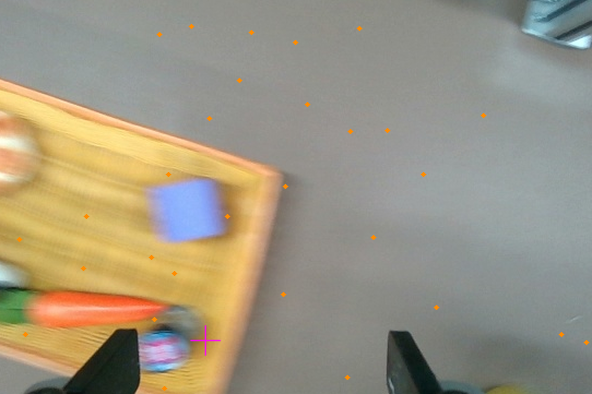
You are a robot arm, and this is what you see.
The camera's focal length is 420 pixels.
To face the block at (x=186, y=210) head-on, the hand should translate 100 millimetres to the left and 22 millimetres up.
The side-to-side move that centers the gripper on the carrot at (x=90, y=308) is 223 millimetres to the left.
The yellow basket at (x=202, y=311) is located 374 millimetres from the end effector's fingertips.
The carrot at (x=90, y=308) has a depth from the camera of 490 millimetres.
